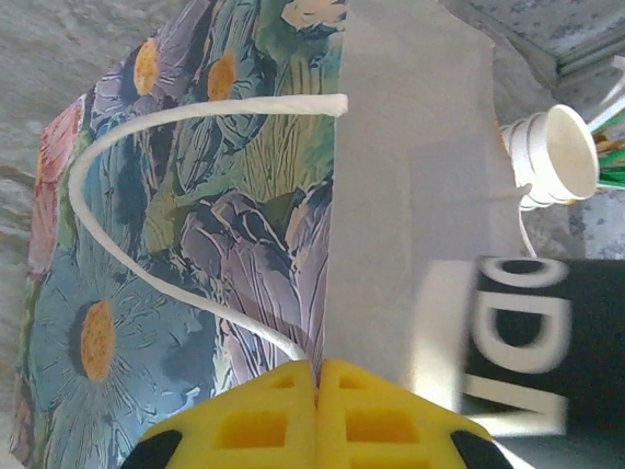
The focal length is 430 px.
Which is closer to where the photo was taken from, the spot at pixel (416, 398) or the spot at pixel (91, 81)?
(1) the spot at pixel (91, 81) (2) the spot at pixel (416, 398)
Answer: (2)
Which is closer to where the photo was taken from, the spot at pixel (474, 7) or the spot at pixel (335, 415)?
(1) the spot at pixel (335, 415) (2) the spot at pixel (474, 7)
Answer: (1)
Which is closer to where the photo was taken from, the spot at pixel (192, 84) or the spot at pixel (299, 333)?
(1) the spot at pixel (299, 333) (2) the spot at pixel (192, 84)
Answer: (1)
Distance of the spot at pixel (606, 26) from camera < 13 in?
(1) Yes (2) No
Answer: (2)
